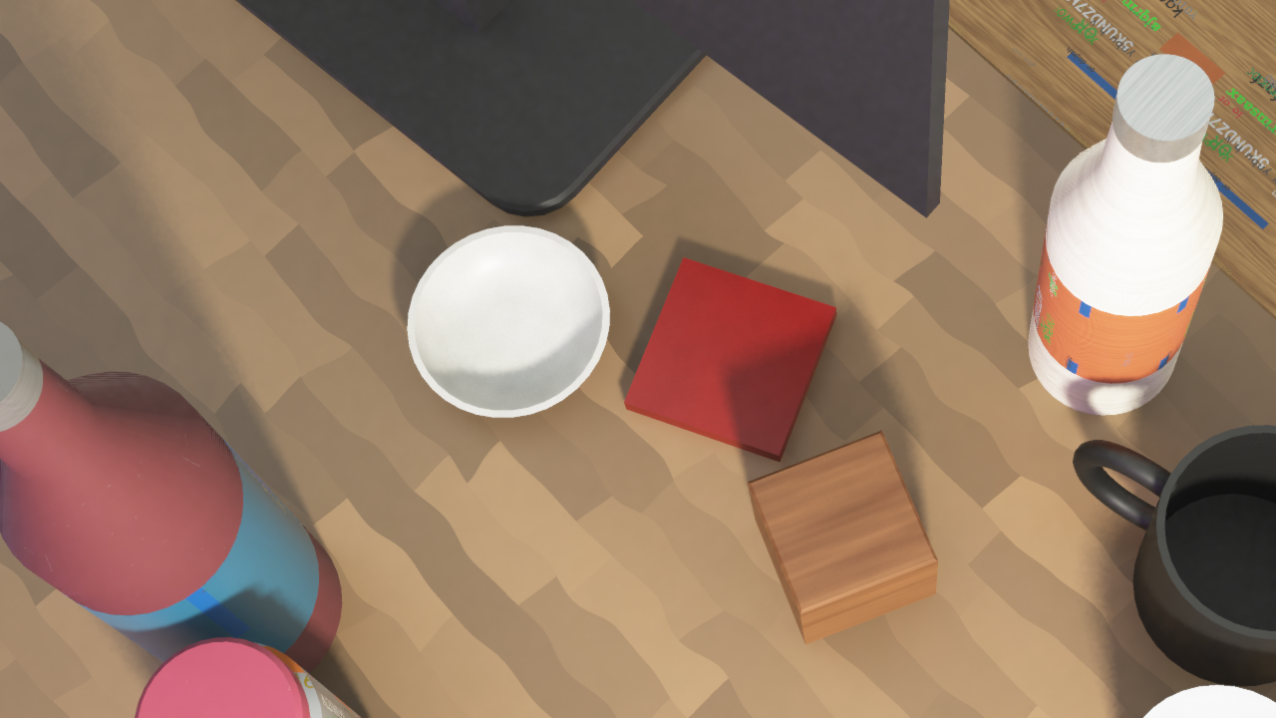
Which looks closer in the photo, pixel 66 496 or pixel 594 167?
pixel 66 496

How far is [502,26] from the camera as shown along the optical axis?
996mm

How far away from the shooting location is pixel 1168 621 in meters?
0.846

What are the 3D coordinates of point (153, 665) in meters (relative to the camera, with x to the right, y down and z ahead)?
(-0.198, 0.125, 0.926)

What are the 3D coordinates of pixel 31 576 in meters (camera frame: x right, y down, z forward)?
(-0.252, 0.091, 0.944)

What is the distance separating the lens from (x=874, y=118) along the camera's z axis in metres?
0.811

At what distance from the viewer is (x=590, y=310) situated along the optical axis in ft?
3.103

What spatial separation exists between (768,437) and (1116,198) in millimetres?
213

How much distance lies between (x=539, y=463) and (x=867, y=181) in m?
0.184

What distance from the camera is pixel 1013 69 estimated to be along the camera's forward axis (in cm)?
190.2

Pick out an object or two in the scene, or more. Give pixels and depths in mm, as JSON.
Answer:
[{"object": "bottle", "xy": [1128, 245], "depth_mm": 772}]

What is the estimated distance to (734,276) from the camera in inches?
37.24

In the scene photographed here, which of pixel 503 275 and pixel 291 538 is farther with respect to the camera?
pixel 503 275

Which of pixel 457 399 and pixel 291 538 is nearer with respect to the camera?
pixel 291 538

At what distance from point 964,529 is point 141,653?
339mm

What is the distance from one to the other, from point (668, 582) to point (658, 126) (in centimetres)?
20.3

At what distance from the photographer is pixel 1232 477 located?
2.873 feet

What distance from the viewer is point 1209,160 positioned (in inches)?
73.07
